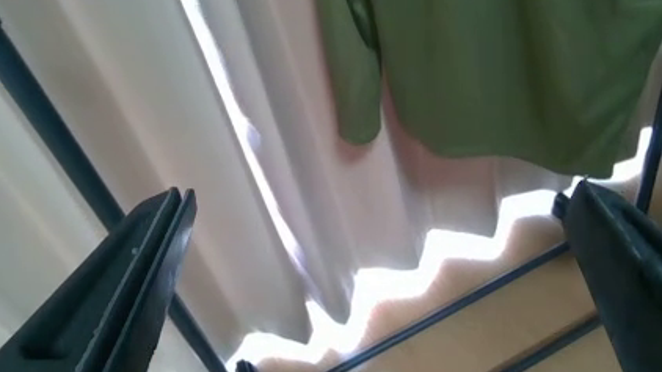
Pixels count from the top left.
depth gap the surface at (363, 311) vs the surface at (490, 148) (cm) = 32.7
the surface at (483, 115) depth estimate (cm) = 62.0
closest between the surface at (529, 363) and the surface at (642, 57) = surface at (642, 57)
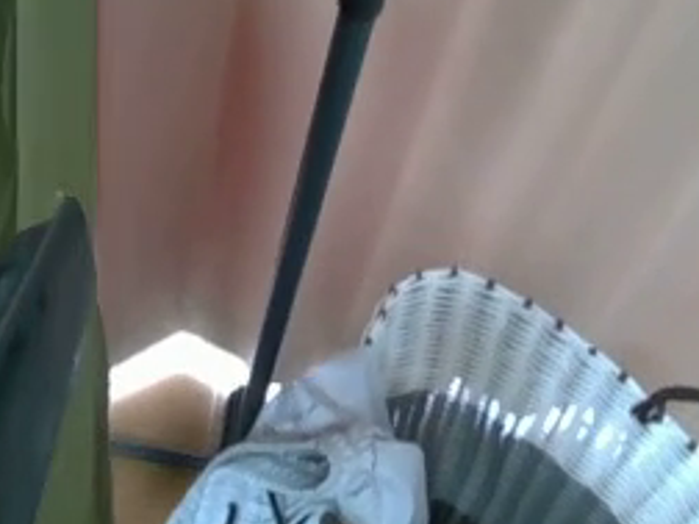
the surface at (636, 444) depth estimate (cm) = 73.5
closest between the surface at (126, 464) and the surface at (522, 453) = surface at (522, 453)
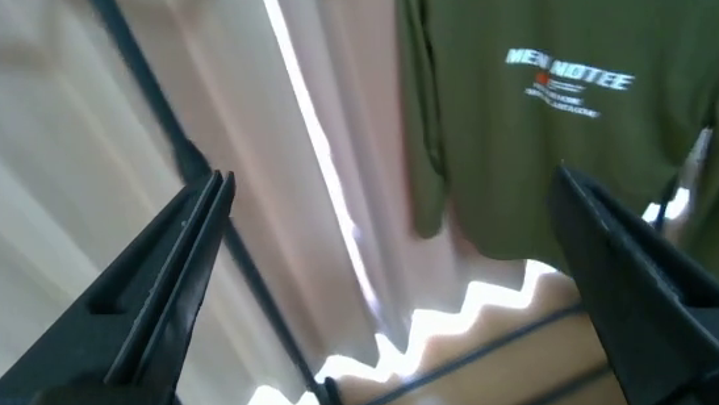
the surface at (384, 239) depth estimate (cm) = 86.0
closest between the surface at (422, 335) and the surface at (387, 205) = surface at (387, 205)
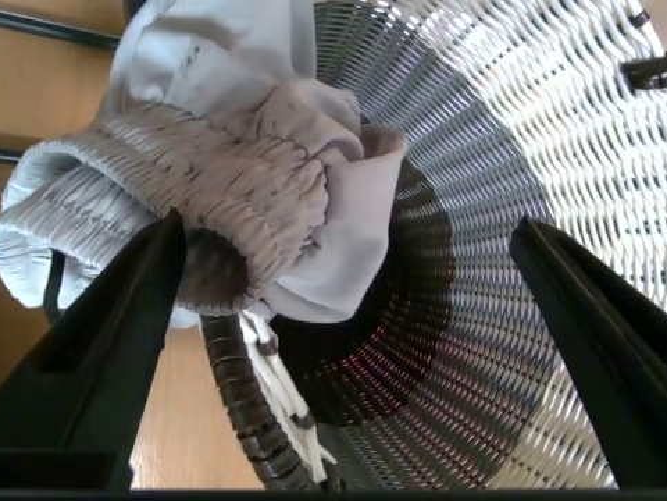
the surface at (505, 155) depth estimate (cm) = 43.0
closest between the surface at (600, 173) and the surface at (506, 377) = surface at (600, 173)
